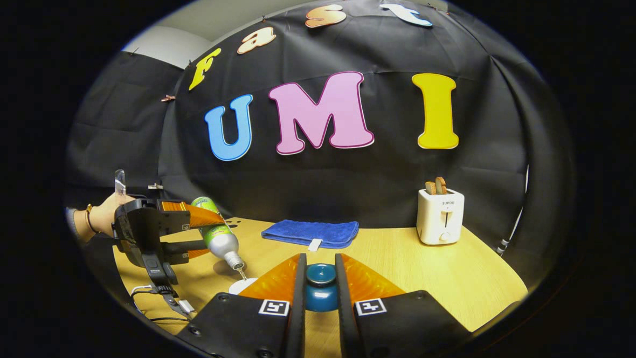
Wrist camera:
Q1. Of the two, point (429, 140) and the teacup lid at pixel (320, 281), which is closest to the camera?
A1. The teacup lid at pixel (320, 281)

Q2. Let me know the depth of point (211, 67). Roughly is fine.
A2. 80 centimetres

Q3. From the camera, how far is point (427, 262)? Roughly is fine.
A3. 32 centimetres

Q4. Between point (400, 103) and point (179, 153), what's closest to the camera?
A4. Point (400, 103)

